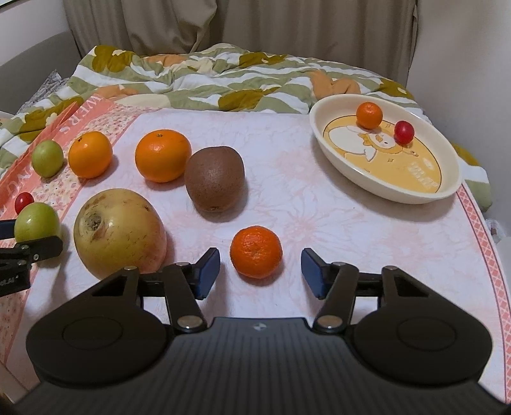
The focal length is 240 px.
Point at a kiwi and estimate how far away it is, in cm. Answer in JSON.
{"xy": [215, 170], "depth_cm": 18.8}
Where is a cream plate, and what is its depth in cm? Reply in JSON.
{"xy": [421, 172], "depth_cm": 23.8}
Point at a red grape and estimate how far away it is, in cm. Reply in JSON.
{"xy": [403, 130], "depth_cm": 26.3}
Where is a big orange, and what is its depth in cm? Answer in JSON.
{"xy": [163, 152], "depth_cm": 20.4}
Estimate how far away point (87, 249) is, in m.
0.12
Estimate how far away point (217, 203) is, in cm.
18.5
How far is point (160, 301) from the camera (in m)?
0.14
